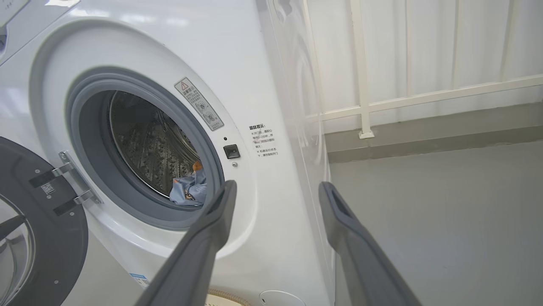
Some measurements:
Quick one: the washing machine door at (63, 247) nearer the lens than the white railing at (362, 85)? Yes.
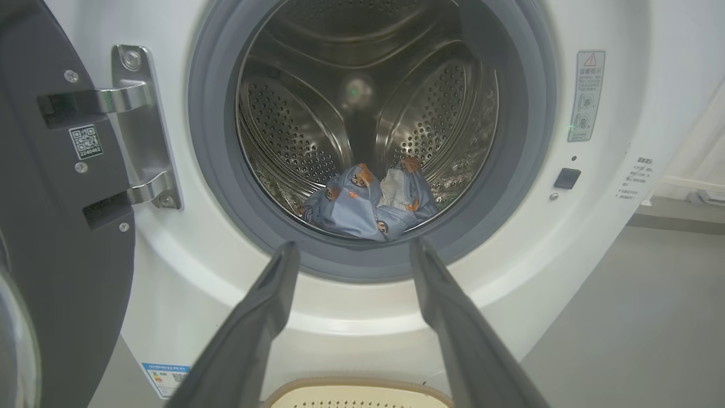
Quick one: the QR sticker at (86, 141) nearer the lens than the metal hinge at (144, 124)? Yes.
